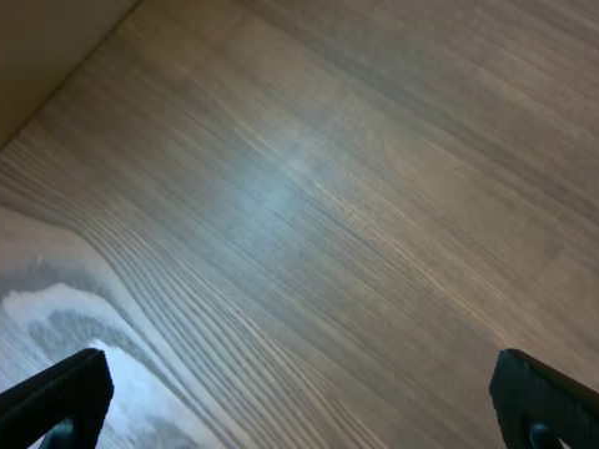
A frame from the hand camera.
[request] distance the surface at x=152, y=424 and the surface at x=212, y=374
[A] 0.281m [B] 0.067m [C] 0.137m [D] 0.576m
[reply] B
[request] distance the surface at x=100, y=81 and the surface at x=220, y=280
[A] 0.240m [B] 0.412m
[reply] A
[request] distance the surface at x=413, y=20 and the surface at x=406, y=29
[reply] 0.012m
